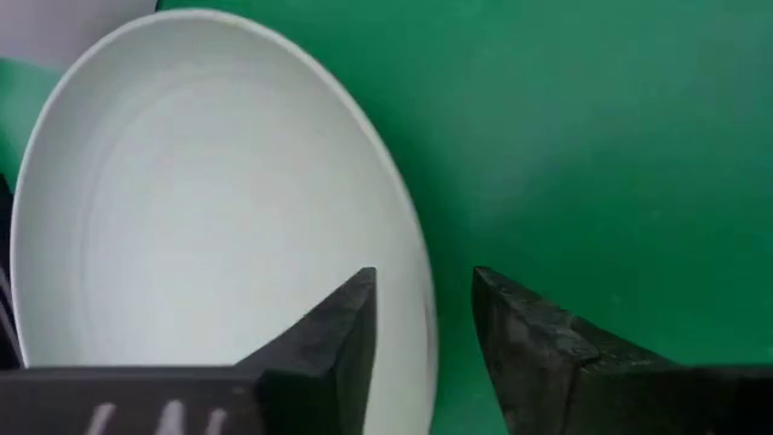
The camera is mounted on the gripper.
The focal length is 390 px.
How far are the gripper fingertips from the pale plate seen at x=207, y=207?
Around 10 cm to the pale plate seen at x=207, y=207.
